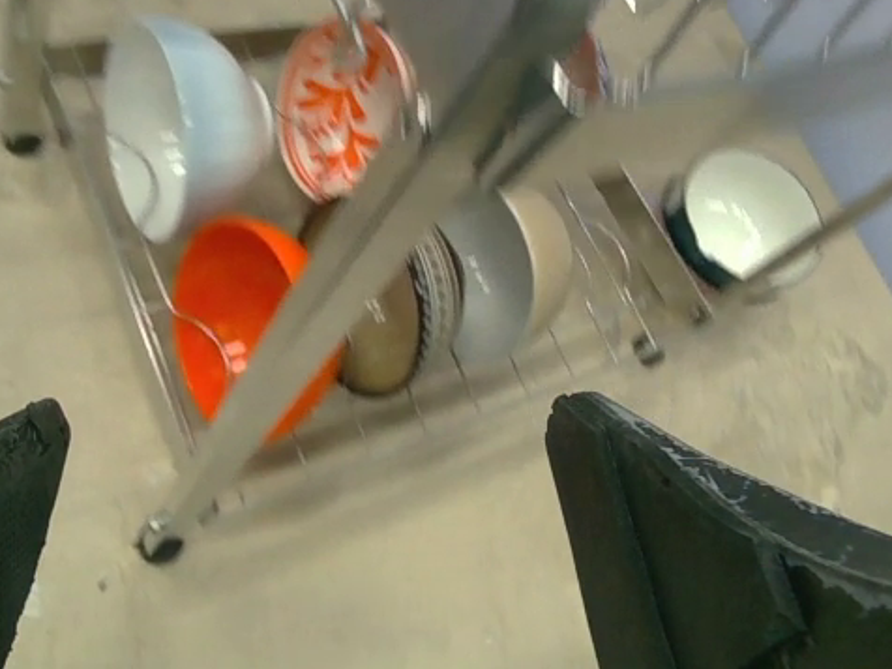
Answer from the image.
[request] does the orange bowl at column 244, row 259 fall within 50 centimetres of gripper tips
Yes or no?
[reply] yes
